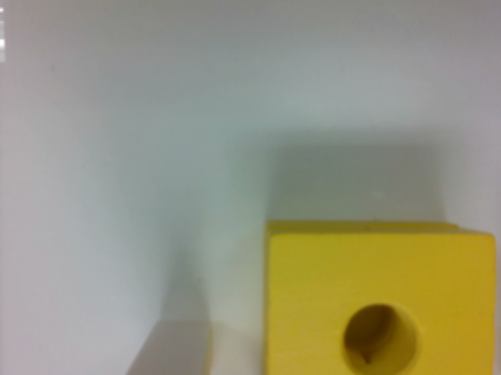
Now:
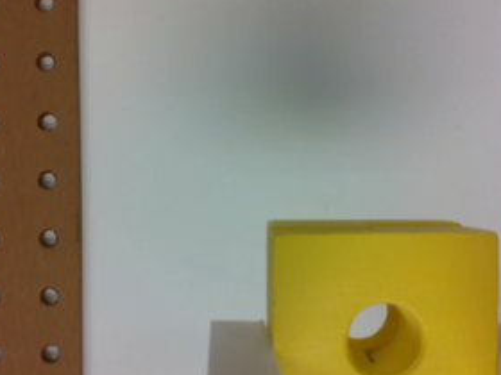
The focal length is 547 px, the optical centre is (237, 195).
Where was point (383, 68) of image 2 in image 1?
[469, 2]
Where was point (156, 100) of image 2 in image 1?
[104, 54]
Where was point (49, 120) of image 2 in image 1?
out of view
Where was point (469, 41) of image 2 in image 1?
out of view
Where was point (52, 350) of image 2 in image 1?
out of view
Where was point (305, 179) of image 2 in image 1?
[342, 180]
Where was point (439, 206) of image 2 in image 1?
out of view
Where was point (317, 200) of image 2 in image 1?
[362, 214]
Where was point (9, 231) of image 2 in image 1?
out of view
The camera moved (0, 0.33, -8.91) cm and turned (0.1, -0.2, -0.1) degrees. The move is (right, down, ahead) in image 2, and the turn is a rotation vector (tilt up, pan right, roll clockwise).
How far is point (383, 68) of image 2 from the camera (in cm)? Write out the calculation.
In image 1: (469, 2)
Lens distortion: small
Without the rotation = (469, 2) rotated by (-0.1, 0.2, 0.1) degrees = (471, 3)
Shift in x = 471 - 383 = 88 px
Pixels from centre = 471 - 237 = 234 px
Depth = (focal length * move right - pixels from centre * move ahead) / shift = (547 * 0 - 234 * (-8.91)) / 88 = (0 - (-2084.94)) / 88 = 2084.94 / 88 = 23.7 cm
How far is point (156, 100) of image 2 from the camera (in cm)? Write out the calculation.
In image 1: (104, 54)
Lens distortion: small
Without the rotation = (104, 54) rotated by (-0.1, 0.2, 0.1) degrees = (106, 55)
Shift in x = 106 - 156 = -50 px
Pixels from centre = 106 - 237 = -131 px
Depth = (focal length * move right - pixels from centre * move ahead) / shift = (547 * 0 - (-131) * (-8.91)) / (-50) = (0 - 1167.21) / (-50) = -1167.21 / (-50) = 23.3 cm
